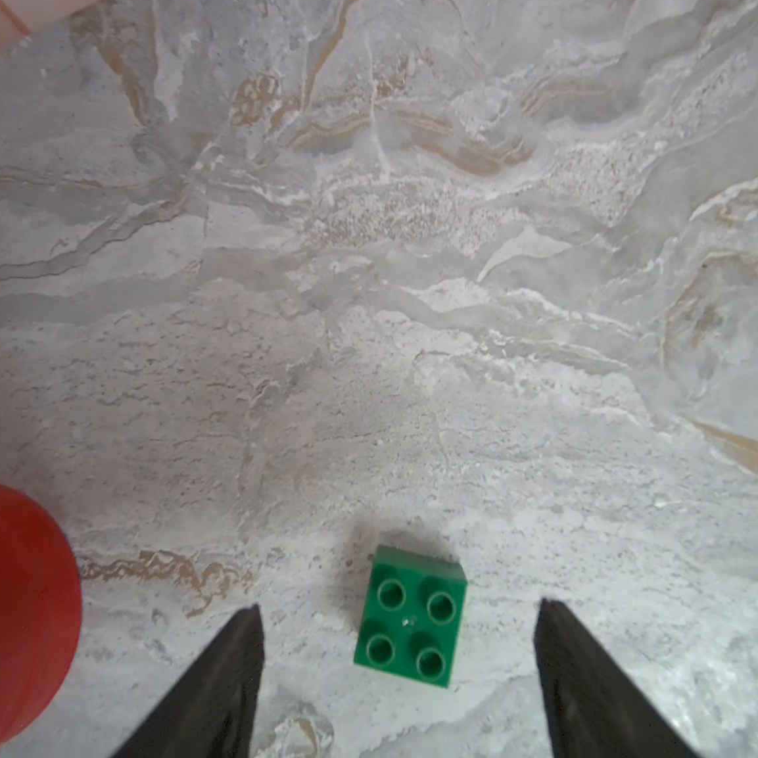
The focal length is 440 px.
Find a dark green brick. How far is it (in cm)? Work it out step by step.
Position in the image: (413, 608)
Endpoints: (365, 606), (458, 626)
Apparent size = √((458 − 365)² + (626 − 606)²) = 95 px
Actual size ≈ 3.0 cm
Depth = focal length × actual size / apparent size = 440 × 3.0 / 95 = 13.9 cm
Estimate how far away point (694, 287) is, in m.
0.169
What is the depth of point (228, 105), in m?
0.182
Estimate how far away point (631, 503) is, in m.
0.161
